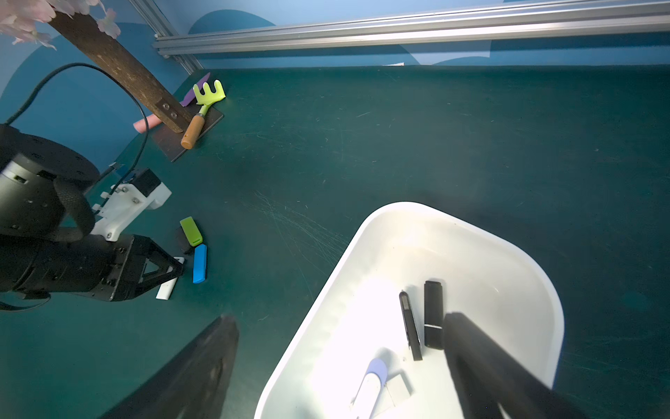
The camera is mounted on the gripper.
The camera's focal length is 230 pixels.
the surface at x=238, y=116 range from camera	529 millimetres.
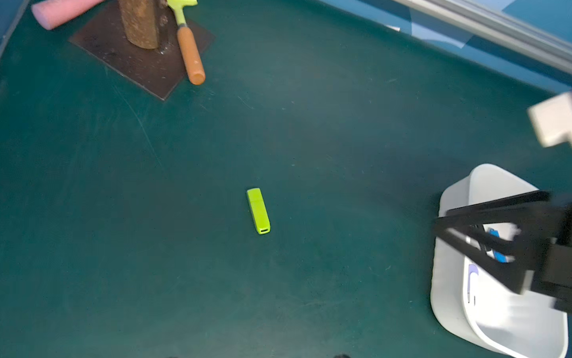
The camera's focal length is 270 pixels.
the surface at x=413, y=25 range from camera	577 millimetres.
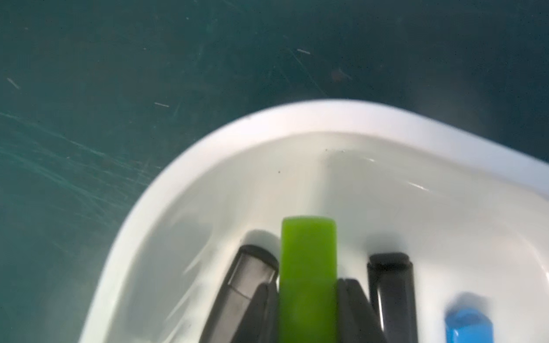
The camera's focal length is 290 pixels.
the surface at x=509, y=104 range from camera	113 millimetres.
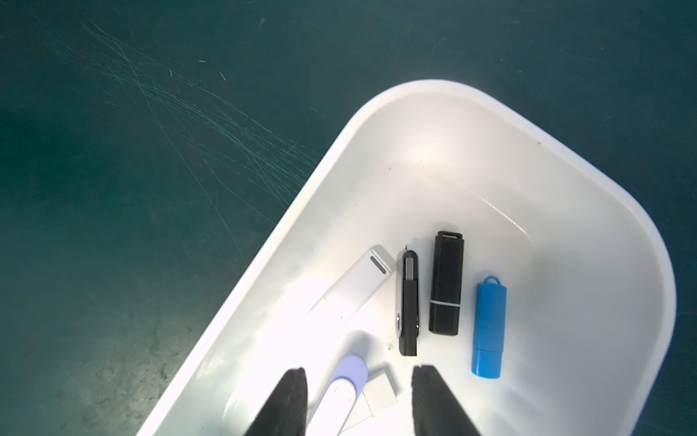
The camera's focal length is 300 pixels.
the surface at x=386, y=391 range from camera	182 millimetres.
